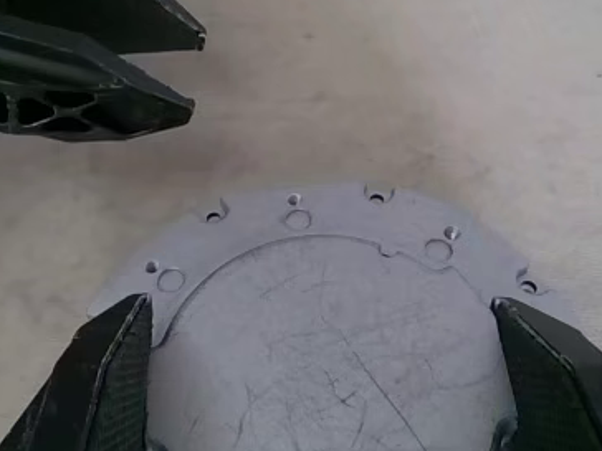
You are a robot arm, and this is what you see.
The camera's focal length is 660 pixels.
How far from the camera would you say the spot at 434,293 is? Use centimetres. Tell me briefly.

Looking through the camera, the spot at 434,293 is about 11 centimetres away.

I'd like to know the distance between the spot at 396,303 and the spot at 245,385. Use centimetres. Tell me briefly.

The straight-line distance between the spot at 396,303 and the spot at 245,385 is 3 centimetres.

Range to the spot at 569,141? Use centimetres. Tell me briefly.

The range from the camera to the spot at 569,141 is 17 centimetres.

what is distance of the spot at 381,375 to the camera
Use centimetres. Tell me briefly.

The estimated depth of the spot at 381,375 from the camera is 10 centimetres.

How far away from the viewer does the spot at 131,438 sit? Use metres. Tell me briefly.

The spot at 131,438 sits 0.09 metres from the camera.

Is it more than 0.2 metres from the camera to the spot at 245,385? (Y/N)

N

